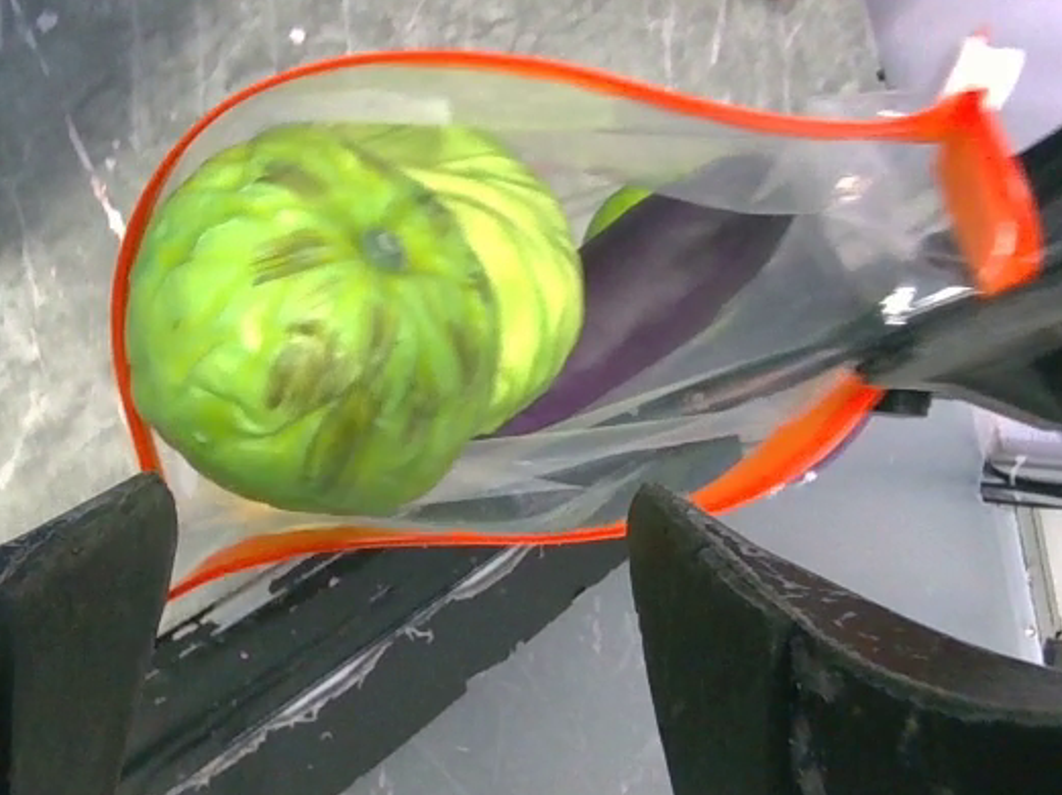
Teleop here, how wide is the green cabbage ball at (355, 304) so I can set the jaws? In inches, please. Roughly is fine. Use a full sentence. For the green cabbage ball at (355, 304), the width is 4 in.
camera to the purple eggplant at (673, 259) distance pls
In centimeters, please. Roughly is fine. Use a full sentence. The purple eggplant at (673, 259) sits 19 cm from the camera.
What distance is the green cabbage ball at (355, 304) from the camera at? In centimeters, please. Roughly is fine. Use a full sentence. The camera is separated from the green cabbage ball at (355, 304) by 14 cm.
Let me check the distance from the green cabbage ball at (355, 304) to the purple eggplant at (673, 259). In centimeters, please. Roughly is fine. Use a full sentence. A string stretched from the green cabbage ball at (355, 304) to the purple eggplant at (673, 259) would measure 8 cm.
